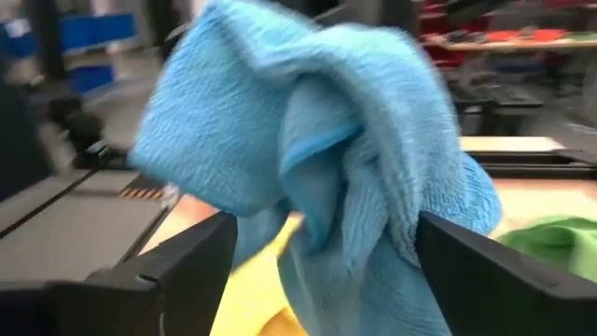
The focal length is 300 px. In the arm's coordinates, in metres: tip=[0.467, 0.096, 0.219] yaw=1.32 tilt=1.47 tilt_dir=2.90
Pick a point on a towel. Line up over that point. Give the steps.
Towel: at (308, 122)
Where the gripper would land: (330, 220)
Offset right in the picture ≈ -0.006 m
Offset up in the picture ≈ -0.002 m
Picture right, in the arm's axes = (cos(yaw), sin(yaw)) = (cos(1.32), sin(1.32)) = (0.248, 0.969)
Picture up, in the arm's axes = (-sin(yaw), cos(yaw)) = (-0.969, 0.248)
Move = offset right × picture right + offset up × picture up = -0.006 × (0.248, 0.969) + (-0.002) × (-0.969, 0.248) = (0.000, -0.006) m
Target = tip + move = (0.467, 0.096) + (0.000, -0.006) = (0.467, 0.090) m
Distance to move = √(0.000² + (-0.006)²) = 0.006 m
Lined up to begin with (within 0.02 m)? 0.006 < 0.02, so yes
